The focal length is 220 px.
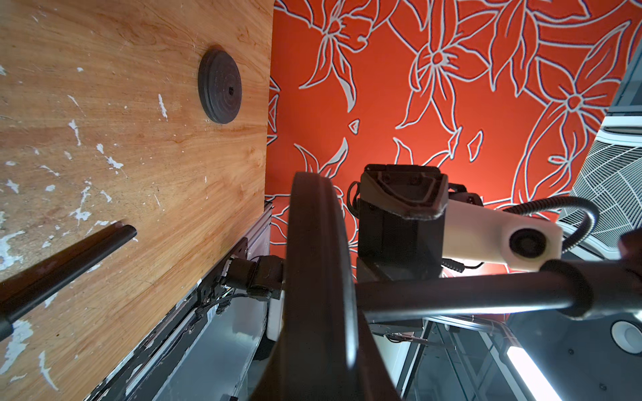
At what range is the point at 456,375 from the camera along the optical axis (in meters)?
0.082

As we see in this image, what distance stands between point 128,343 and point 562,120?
105.8cm

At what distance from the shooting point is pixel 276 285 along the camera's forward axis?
508mm

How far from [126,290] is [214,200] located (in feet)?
0.634

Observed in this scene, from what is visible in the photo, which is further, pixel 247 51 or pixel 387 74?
pixel 387 74

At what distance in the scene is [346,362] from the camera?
0.064m

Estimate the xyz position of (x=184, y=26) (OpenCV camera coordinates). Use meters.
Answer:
(-0.189, -0.211, 0.302)

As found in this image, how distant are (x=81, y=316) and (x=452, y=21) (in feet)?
2.924

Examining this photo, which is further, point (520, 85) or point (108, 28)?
point (520, 85)

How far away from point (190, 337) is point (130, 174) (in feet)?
0.860

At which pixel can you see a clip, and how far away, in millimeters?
[66, 273], 199 millimeters

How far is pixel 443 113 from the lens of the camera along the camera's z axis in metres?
0.668

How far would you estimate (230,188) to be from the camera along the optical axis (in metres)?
0.497

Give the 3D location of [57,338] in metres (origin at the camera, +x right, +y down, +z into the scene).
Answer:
(-0.253, 0.128, 0.213)

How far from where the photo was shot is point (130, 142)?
25.4 cm

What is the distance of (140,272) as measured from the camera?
295 millimetres

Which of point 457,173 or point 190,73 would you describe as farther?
point 457,173

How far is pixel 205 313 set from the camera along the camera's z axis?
460 mm
